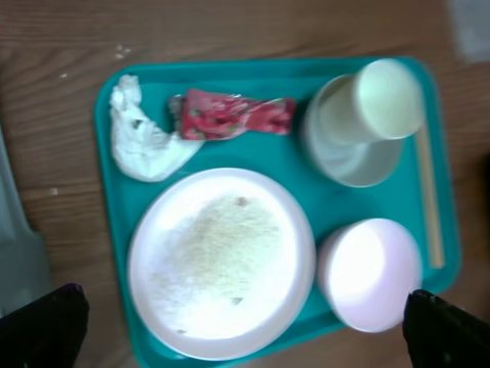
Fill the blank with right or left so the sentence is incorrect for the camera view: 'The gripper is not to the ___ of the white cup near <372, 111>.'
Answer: left
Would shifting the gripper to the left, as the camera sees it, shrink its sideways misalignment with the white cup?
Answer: no
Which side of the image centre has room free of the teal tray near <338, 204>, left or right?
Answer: left
